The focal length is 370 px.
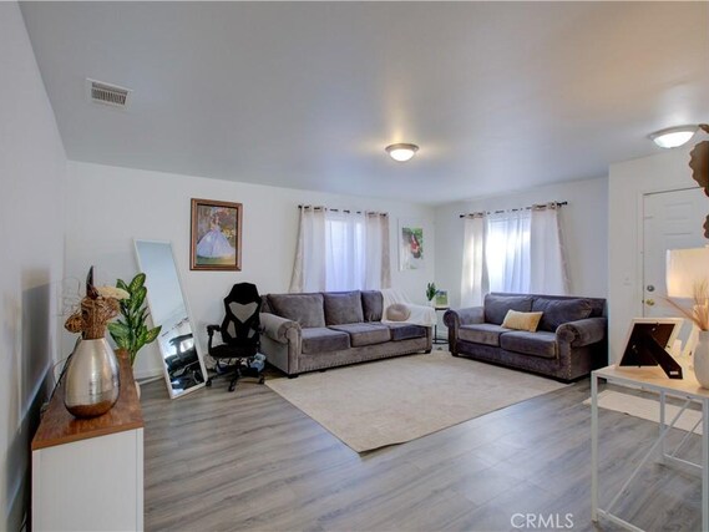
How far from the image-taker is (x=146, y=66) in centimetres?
201

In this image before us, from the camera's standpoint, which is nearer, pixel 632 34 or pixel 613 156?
pixel 632 34

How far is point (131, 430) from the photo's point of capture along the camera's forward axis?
1335mm

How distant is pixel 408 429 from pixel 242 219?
3.26 meters

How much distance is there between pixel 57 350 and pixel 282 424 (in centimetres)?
198

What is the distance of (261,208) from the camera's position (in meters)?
4.94

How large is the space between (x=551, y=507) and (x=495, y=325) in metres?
3.38

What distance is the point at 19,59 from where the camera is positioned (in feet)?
5.08

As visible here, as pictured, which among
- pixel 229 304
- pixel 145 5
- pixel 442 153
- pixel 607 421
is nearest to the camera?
pixel 145 5

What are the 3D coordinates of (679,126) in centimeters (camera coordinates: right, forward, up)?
(254, 291, 109)

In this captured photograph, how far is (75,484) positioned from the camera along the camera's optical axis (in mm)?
1246

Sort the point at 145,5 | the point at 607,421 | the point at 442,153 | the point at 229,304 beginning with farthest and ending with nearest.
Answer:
the point at 229,304
the point at 442,153
the point at 607,421
the point at 145,5

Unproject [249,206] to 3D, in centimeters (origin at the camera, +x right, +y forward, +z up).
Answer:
(-137, 484, 78)

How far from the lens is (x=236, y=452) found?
8.05 ft

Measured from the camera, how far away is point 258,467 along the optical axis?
227 centimetres

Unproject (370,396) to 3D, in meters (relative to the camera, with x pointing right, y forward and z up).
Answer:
(0.15, 3.53, -1.25)

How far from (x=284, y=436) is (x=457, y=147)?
9.31ft

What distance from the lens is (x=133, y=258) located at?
4.08m

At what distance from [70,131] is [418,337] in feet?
14.6

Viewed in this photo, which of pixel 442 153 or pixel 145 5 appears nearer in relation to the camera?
pixel 145 5

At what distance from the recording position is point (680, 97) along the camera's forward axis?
7.93ft

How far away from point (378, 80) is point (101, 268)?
3.50 m

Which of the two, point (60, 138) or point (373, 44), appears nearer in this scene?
point (373, 44)
